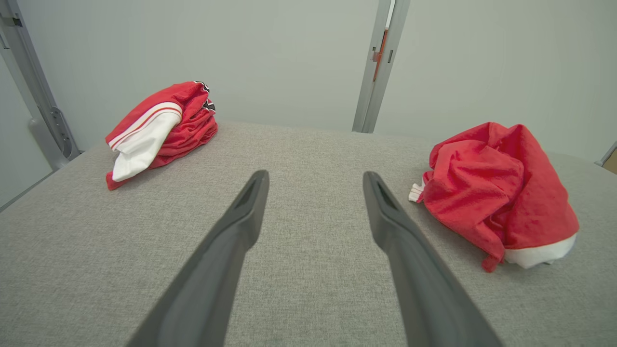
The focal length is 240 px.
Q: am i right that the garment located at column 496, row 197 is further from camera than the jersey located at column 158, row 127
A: no
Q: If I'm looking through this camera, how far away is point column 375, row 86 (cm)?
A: about 72.1 centimeters
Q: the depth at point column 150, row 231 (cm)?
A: about 22.2 centimeters
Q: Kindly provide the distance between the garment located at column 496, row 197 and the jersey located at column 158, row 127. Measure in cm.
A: about 38.7 centimeters
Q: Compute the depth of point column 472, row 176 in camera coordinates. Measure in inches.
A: about 9.3 inches
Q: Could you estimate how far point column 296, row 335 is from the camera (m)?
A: about 0.166 meters
